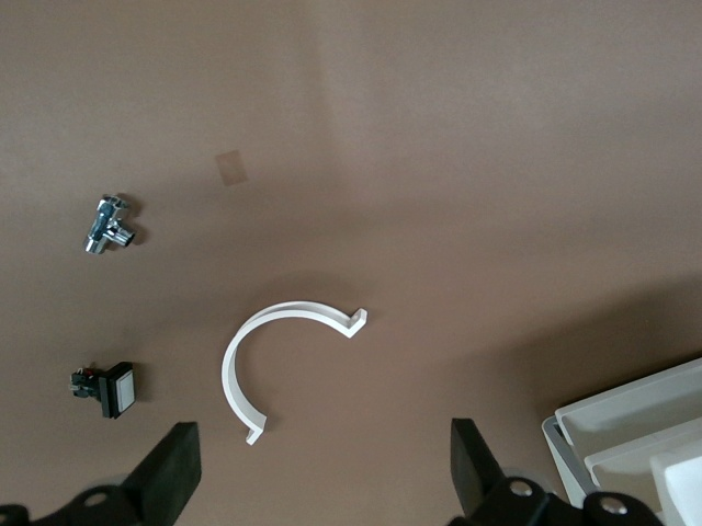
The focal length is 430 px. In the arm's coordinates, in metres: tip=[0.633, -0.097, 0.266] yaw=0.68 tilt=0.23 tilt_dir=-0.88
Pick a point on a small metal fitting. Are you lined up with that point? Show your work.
Small metal fitting: pixel (108, 223)
Spot straight below the gripper: (342, 244)
Offset right in the image ≈ -0.223 m
Offset up in the image ≈ 0.028 m
Image right, in the arm's axes = (cos(yaw), sin(yaw)) = (cos(0.68), sin(0.68)) = (0.778, 0.629)
Image up, in the arm's axes = (-sin(yaw), cos(yaw)) = (-0.629, 0.778)
Move = offset right * image right + offset up * image up = -0.223 * (0.778, 0.629) + 0.028 * (-0.629, 0.778) = (-0.191, -0.118) m
Target = tip + move = (0.633, -0.097) + (-0.191, -0.118) = (0.442, -0.215) m
Length of the move = sqrt((-0.191)^2 + (-0.118)^2) = 0.225 m
Lined up (within 0.02 m)? 0.225 >= 0.02, so no
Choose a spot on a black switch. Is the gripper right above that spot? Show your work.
Black switch: pixel (105, 390)
Spot straight below the gripper: (342, 244)
Offset right in the image ≈ -0.249 m
Offset up in the image ≈ -0.144 m
Image right, in the arm's axes = (cos(yaw), sin(yaw)) = (cos(0.68), sin(0.68)) = (0.778, 0.629)
Image up, in the arm's axes = (-sin(yaw), cos(yaw)) = (-0.629, 0.778)
Move = offset right * image right + offset up * image up = -0.249 * (0.778, 0.629) + (-0.144) * (-0.629, 0.778) = (-0.103, -0.269) m
Target = tip + move = (0.633, -0.097) + (-0.103, -0.269) = (0.530, -0.366) m
Length of the move = sqrt((-0.103)^2 + (-0.269)^2) = 0.288 m
Lined up (within 0.02 m)? 0.288 >= 0.02, so no
